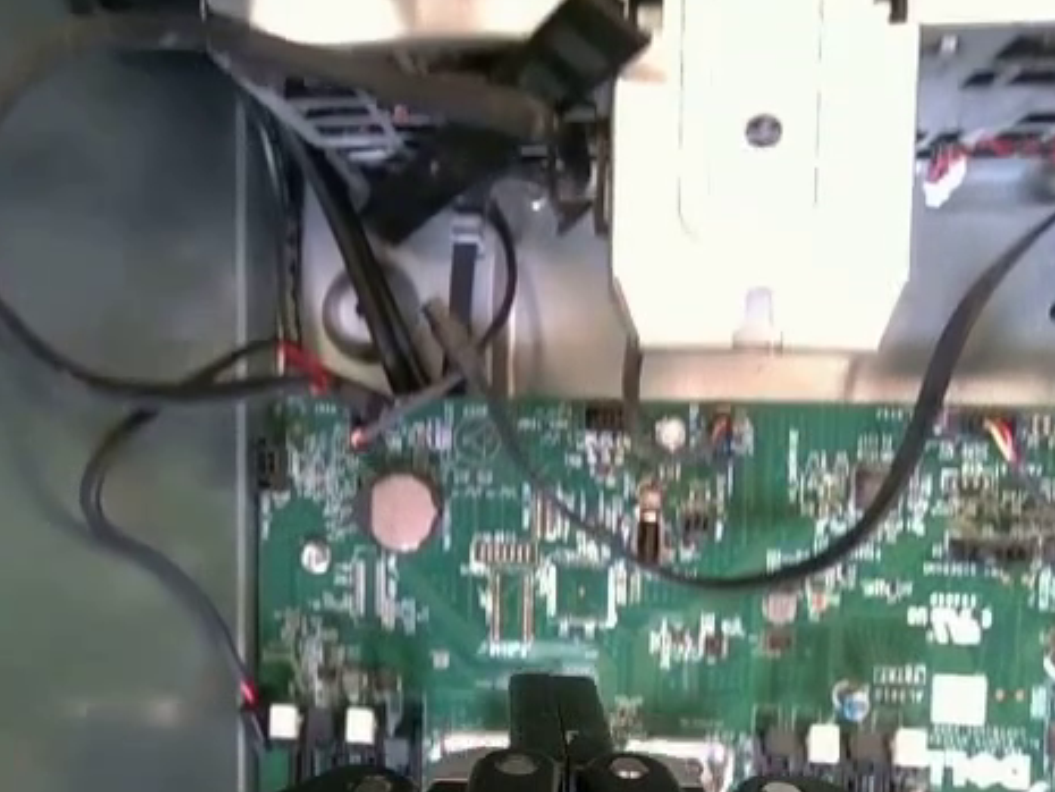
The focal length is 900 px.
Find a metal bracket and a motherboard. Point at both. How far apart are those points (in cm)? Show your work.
Metal bracket: pixel (767, 157), depth: about 14.8 cm
Motherboard: pixel (779, 554), depth: about 23.3 cm
Difference across the image: about 8.1 cm
Depth difference = 23.3 - 14.8 = 8.5 cm
Straight-line distance = sqrt(difference across the image^2 + depth difference^2) = sqrt(8.1^2 + 8.5^2) = 11.7 cm
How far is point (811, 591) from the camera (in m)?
0.232
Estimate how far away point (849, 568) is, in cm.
23.1
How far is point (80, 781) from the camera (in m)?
0.169
